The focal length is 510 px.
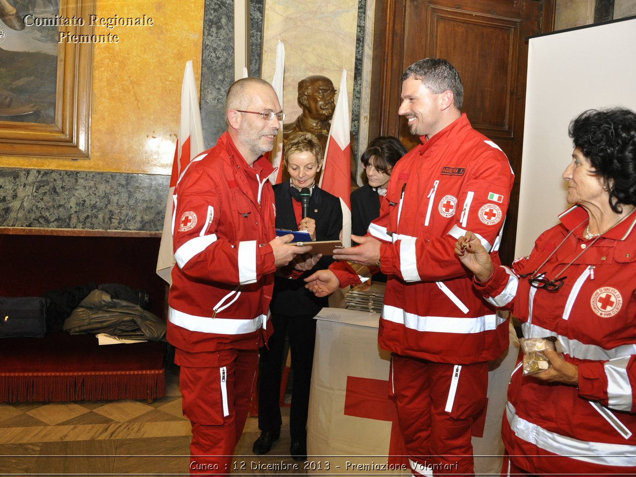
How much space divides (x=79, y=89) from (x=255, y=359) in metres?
2.94

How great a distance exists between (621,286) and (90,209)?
3829mm

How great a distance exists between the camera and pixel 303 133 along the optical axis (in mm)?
3171

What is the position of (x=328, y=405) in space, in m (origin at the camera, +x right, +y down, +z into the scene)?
(0.06, 0.86, 2.60)

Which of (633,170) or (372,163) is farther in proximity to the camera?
(372,163)

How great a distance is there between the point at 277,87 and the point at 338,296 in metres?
1.54

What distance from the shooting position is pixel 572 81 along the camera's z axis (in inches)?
142

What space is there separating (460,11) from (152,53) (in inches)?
109

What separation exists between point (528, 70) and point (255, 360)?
10.5 ft

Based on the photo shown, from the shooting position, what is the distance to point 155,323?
3.92 m

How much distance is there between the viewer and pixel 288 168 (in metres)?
3.03

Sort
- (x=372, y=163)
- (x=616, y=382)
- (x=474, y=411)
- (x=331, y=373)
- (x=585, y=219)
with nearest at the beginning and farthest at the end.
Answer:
1. (x=616, y=382)
2. (x=585, y=219)
3. (x=474, y=411)
4. (x=331, y=373)
5. (x=372, y=163)

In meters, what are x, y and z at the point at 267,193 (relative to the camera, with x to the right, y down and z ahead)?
(-0.23, -0.21, 2.30)

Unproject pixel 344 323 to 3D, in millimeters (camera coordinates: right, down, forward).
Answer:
(139, 440, 2610)

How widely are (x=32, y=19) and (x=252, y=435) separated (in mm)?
3502

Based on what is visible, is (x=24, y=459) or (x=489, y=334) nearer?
(x=489, y=334)

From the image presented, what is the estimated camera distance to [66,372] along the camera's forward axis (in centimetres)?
353

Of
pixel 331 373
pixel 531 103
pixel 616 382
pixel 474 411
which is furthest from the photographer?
pixel 531 103

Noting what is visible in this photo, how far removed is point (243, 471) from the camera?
2.78 m

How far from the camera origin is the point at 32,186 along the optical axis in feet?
13.1

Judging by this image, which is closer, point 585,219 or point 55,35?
point 585,219

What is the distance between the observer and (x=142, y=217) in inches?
164

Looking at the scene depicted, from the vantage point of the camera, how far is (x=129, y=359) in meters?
3.66
